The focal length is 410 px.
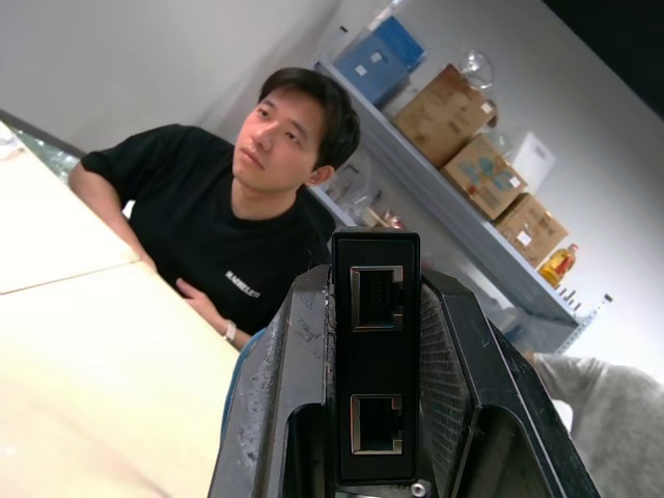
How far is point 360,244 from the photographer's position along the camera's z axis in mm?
91

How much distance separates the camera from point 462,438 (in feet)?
0.20

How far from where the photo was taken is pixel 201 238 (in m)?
0.82

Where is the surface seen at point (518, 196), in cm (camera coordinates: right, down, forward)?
(73.8, -21.7, 162.2)

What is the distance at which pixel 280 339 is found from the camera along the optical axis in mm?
71

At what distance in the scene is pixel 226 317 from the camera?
82.8 cm

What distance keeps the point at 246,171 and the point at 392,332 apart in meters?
0.69

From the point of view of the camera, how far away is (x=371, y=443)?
0.287ft

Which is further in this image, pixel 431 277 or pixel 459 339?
pixel 431 277

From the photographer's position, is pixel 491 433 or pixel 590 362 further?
pixel 590 362

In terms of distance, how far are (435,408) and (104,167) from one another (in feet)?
3.00

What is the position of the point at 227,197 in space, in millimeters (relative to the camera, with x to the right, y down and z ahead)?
(-209, -108, 828)

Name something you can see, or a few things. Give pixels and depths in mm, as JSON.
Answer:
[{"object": "box", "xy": [376, 363], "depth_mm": 88}]

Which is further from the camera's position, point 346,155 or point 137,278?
point 346,155

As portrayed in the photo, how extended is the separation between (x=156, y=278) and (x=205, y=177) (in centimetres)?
23.9

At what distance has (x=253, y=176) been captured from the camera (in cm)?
74.2

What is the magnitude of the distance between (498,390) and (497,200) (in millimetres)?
1646

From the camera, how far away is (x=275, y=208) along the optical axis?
32.37 inches
